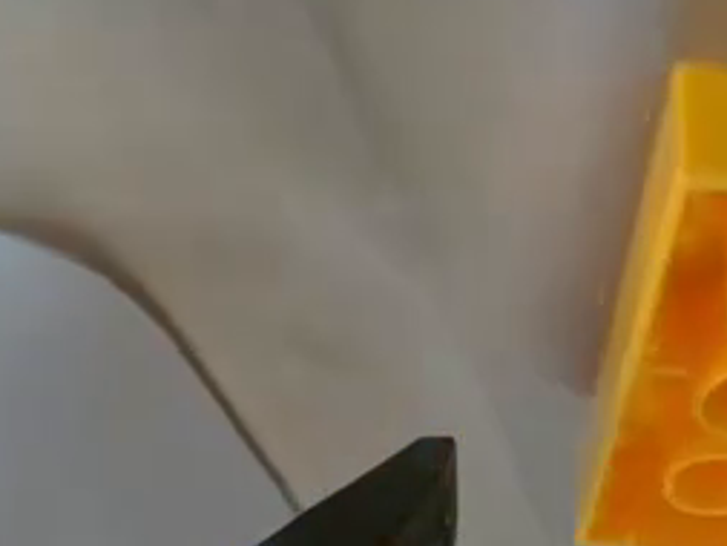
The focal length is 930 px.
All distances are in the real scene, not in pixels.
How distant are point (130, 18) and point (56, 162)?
1.05 inches

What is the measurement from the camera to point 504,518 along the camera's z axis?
0.155 meters

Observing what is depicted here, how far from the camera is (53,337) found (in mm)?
130

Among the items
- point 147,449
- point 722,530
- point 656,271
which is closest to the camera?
point 656,271

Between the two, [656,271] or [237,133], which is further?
[237,133]

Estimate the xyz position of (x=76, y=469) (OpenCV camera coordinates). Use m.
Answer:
(-0.035, 0.025, 0.124)

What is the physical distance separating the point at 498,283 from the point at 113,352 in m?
0.053

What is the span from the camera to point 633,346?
93 millimetres

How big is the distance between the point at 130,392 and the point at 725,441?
8.0 centimetres

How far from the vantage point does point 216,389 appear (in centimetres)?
15.1

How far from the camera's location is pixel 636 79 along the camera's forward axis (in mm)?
93

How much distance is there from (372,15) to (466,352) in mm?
50

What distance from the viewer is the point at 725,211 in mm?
82

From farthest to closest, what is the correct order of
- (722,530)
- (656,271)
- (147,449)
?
(147,449) > (722,530) > (656,271)

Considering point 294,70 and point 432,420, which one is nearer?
point 294,70

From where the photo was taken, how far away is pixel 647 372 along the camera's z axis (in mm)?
96

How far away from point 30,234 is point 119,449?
1.24 inches

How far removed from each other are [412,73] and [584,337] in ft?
0.143

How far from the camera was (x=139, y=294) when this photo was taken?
140 millimetres

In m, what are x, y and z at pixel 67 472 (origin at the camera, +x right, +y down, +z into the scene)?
(-0.035, 0.025, 0.123)

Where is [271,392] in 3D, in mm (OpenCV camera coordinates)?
(-13, 18, 147)

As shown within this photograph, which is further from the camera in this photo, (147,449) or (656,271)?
(147,449)

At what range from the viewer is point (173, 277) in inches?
5.29
